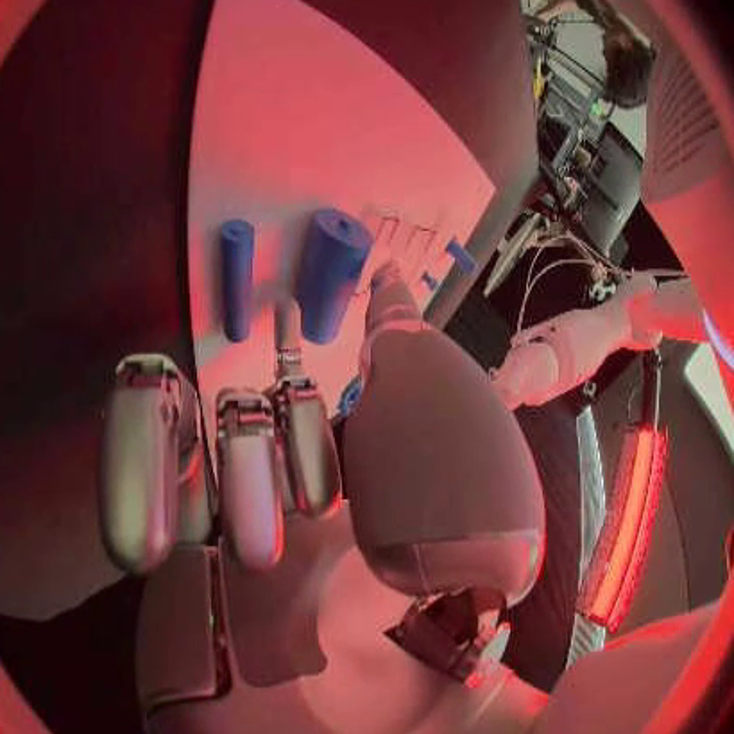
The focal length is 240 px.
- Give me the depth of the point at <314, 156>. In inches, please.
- 3.7 inches
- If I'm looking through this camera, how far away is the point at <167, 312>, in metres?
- 0.087 metres
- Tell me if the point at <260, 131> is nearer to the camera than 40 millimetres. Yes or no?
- no
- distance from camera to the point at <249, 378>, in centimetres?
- 16.3 centimetres
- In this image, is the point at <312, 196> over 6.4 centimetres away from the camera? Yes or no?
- yes
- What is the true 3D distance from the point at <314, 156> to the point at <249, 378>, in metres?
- 0.126 metres
